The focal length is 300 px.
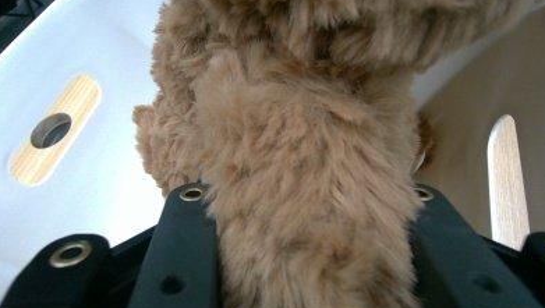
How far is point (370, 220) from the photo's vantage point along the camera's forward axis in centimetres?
6.4

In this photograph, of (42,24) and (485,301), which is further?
(42,24)

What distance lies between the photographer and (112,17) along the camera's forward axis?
0.227 meters

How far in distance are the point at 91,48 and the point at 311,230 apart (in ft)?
0.768

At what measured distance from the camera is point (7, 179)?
0.595ft

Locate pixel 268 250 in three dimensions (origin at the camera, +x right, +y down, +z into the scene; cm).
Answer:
(-0.1, 2.0, 6.2)

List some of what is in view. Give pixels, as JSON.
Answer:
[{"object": "plush toy", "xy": [310, 201]}]

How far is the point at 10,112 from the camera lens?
7.10 inches

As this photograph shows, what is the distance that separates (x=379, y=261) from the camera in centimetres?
6.1

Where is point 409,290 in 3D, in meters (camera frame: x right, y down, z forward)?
(0.028, 0.028, 0.061)

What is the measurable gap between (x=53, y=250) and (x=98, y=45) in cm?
21.2

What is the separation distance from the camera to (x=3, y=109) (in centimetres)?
17.7

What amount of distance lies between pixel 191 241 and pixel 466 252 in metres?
0.056

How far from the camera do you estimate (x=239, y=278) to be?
0.061m

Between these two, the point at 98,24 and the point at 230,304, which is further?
the point at 98,24

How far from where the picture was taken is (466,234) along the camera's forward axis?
0.065 meters
